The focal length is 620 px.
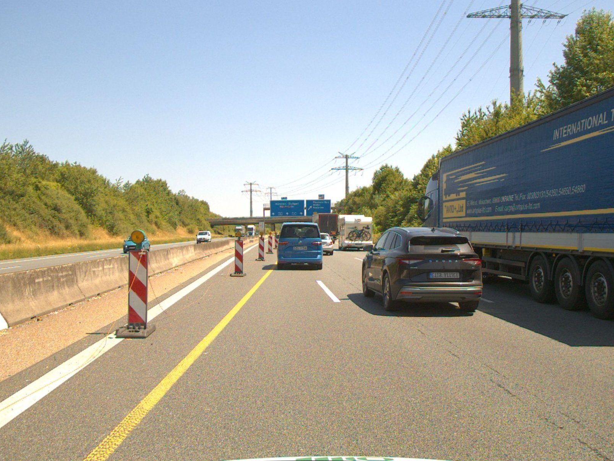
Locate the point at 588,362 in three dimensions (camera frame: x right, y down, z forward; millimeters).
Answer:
(3367, 1510, 7398)

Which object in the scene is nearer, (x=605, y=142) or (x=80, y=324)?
(x=80, y=324)

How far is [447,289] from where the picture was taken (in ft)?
36.4

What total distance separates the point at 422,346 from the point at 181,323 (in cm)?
413

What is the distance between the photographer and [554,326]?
10277mm

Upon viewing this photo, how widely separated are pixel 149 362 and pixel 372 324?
434 centimetres

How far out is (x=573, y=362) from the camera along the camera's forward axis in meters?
7.43

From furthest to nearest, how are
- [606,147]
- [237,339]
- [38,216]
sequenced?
[38,216] > [606,147] > [237,339]

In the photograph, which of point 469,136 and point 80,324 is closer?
point 80,324

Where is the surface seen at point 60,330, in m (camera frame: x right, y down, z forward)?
(-3.79, 1.47, 9.58)

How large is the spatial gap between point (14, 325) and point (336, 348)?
210 inches

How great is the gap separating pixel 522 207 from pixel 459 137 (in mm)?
57915

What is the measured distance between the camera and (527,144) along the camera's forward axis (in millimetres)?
14724

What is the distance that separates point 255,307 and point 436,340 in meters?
4.75

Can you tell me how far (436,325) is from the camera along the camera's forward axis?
10.5 meters

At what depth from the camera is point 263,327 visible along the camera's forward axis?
32.8ft

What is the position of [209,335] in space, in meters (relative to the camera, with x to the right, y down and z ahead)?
(-1.43, 1.46, 9.12)

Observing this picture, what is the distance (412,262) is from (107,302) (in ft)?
22.0

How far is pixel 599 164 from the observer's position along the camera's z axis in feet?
37.5

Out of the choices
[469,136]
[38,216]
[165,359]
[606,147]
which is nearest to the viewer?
[165,359]

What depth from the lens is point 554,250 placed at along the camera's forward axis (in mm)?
13297

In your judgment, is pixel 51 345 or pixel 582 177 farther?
pixel 582 177

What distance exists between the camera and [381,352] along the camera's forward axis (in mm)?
8010
